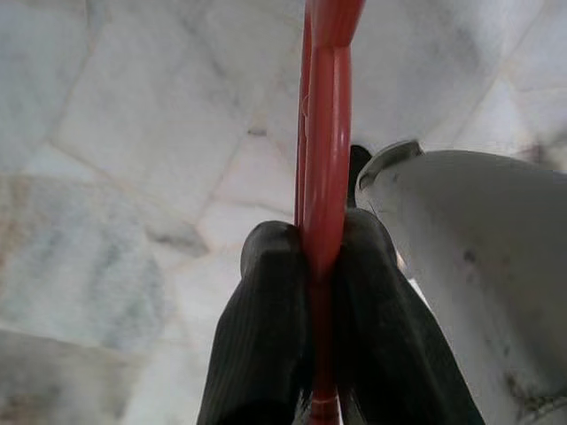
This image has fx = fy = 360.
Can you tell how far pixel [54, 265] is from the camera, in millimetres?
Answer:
It's about 685 millimetres away.
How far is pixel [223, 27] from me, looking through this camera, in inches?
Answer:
Around 23.2 inches.
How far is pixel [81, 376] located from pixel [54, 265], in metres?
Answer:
About 0.242 metres.
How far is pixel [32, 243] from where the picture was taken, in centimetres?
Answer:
I'd estimate 68.4 centimetres.
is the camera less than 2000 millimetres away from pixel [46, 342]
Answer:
Yes
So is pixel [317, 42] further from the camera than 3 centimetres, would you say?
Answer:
Yes
